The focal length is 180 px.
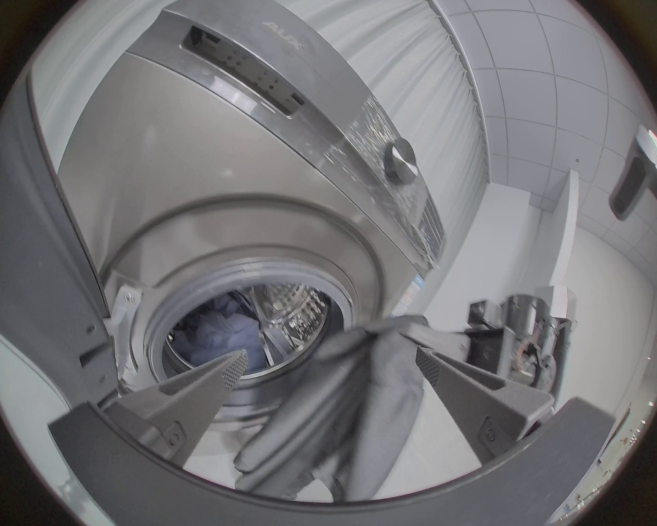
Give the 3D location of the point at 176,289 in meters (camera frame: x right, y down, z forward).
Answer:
(-0.142, 0.025, 0.134)

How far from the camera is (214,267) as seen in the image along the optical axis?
0.151m

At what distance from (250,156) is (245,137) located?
15 millimetres

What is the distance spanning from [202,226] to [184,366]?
0.276 m

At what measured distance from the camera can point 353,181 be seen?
0.178 metres

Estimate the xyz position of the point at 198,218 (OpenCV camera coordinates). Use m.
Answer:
(-0.110, -0.037, 0.128)

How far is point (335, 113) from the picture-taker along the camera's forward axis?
5.08 inches

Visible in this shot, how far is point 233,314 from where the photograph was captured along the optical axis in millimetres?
510

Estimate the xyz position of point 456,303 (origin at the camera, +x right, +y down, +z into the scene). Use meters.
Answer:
(1.701, 0.546, 2.011)

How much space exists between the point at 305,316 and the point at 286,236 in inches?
17.55

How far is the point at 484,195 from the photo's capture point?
6.847 ft

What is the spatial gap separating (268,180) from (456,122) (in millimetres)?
1837

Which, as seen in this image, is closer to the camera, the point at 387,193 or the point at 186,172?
the point at 186,172

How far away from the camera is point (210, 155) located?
0.105 m

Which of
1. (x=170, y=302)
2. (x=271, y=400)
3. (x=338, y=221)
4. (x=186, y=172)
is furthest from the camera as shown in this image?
(x=271, y=400)

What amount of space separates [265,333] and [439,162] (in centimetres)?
154.9

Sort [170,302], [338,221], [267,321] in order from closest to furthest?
[170,302], [338,221], [267,321]

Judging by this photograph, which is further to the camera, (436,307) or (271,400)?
(436,307)

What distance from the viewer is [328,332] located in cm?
35.5

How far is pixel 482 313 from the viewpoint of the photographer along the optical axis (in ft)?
0.475

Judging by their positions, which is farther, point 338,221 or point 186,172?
point 338,221

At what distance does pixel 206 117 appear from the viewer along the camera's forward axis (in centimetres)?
9.0

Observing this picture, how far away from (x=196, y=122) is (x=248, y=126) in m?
0.039
